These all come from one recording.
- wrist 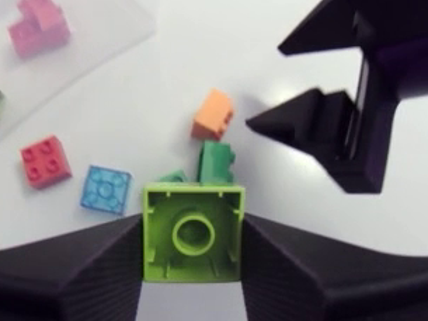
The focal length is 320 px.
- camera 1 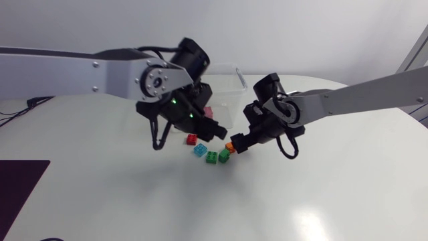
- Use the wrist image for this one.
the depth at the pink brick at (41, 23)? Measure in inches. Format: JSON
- {"answer_in": 9}
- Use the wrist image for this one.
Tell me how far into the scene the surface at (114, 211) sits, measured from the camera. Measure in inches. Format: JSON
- {"answer_in": 8}
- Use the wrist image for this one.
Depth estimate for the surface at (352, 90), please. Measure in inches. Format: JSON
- {"answer_in": 12}
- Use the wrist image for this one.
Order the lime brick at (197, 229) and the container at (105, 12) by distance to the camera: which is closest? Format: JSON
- {"answer": "lime brick"}
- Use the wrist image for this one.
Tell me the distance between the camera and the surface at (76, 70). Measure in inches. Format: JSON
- {"answer_in": 10}
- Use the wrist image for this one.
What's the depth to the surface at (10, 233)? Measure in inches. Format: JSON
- {"answer_in": 8}
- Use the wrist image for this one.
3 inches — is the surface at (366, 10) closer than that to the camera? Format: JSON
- {"answer": false}
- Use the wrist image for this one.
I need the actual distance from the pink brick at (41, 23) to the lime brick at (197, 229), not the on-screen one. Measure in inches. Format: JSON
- {"answer_in": 10}
